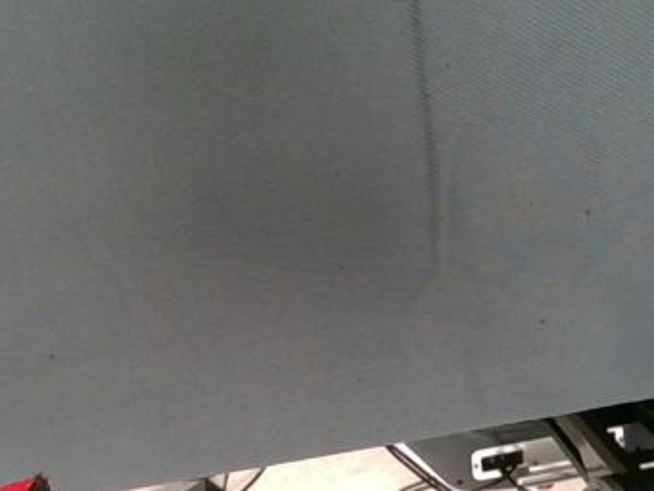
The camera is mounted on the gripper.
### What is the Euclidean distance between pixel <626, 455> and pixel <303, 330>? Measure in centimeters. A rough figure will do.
Approximately 49 centimeters.

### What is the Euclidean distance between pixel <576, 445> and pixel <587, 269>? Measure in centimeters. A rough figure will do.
Approximately 54 centimeters.

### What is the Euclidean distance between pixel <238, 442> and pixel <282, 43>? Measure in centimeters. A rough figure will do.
Approximately 13 centimeters.

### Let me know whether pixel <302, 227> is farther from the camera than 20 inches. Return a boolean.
False

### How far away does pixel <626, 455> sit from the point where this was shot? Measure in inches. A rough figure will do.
Approximately 25 inches.

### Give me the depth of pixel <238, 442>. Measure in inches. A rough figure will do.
10 inches.

